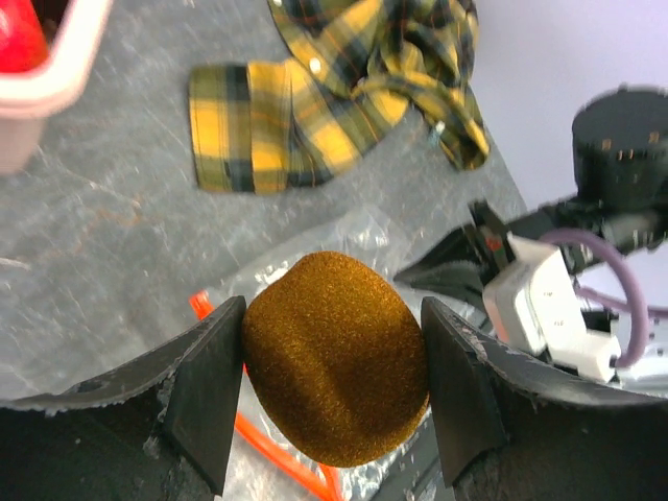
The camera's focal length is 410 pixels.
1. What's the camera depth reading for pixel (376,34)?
approx. 0.50 m
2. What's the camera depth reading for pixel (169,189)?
approx. 0.35 m
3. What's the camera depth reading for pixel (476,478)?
approx. 0.09 m
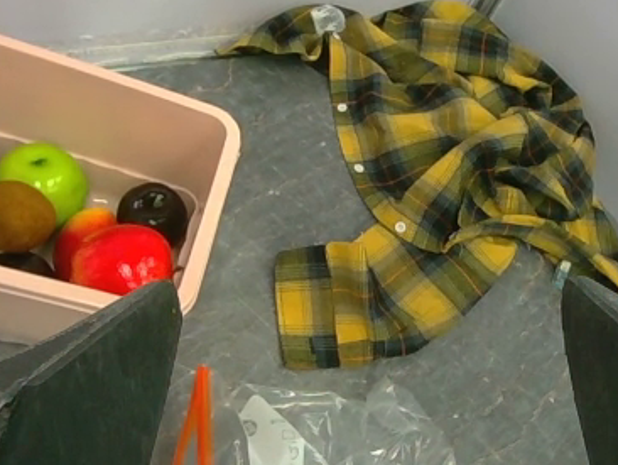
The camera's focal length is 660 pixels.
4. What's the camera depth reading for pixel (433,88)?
approx. 0.86 m
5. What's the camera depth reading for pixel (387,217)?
approx. 0.75 m
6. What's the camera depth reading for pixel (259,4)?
approx. 0.84 m
